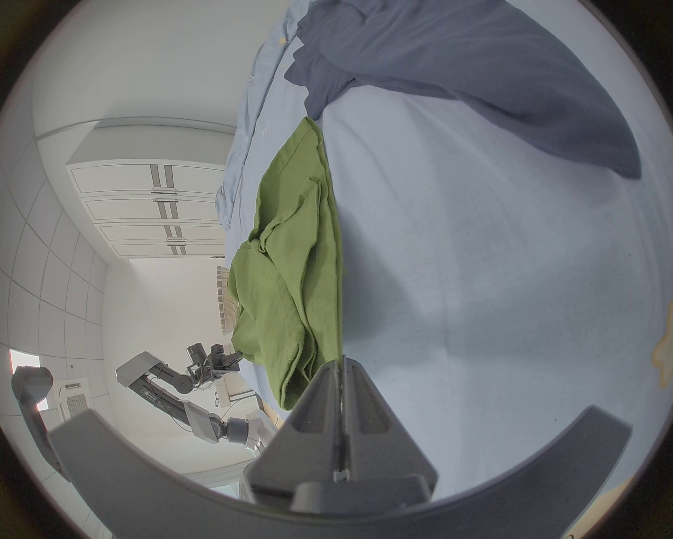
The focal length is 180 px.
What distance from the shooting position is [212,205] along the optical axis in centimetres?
147.0

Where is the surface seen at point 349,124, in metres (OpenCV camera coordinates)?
(0.012, -0.128, 0.133)

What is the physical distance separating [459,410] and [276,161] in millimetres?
294

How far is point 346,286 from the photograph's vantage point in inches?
5.52

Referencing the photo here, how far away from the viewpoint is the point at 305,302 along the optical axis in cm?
14.7

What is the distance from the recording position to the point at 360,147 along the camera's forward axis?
12.5 cm

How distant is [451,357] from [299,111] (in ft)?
1.130

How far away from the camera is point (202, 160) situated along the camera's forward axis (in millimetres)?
1053

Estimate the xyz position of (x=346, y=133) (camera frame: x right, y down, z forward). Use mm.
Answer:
(9, -120, 137)

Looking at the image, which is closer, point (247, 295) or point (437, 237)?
point (437, 237)

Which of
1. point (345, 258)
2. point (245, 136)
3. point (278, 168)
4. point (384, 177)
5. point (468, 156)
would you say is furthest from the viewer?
point (245, 136)

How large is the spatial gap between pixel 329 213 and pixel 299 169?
0.089 m

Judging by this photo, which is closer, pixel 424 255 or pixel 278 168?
pixel 424 255

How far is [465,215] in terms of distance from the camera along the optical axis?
2.82 inches

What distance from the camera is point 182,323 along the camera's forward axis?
2.278 metres

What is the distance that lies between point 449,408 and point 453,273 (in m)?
0.074

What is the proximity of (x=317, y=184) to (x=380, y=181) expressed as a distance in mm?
62

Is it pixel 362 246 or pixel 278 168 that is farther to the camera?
pixel 278 168

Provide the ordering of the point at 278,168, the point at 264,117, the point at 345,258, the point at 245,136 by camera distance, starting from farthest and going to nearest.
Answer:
the point at 245,136 > the point at 264,117 > the point at 278,168 > the point at 345,258

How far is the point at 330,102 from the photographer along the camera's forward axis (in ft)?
0.504

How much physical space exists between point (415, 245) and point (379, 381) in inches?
3.74

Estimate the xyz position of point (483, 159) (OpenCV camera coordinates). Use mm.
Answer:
(68, -51, 61)

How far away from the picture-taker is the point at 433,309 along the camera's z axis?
8.6 centimetres
